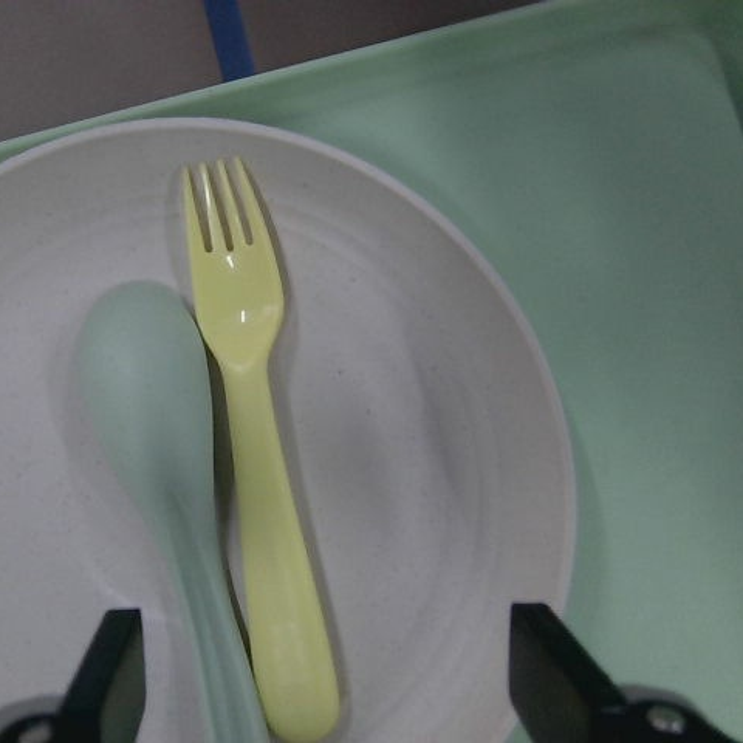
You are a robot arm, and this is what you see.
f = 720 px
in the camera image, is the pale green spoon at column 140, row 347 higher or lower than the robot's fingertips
higher
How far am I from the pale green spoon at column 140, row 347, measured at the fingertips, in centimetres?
10
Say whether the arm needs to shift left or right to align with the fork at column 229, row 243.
left
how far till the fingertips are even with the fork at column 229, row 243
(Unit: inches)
2
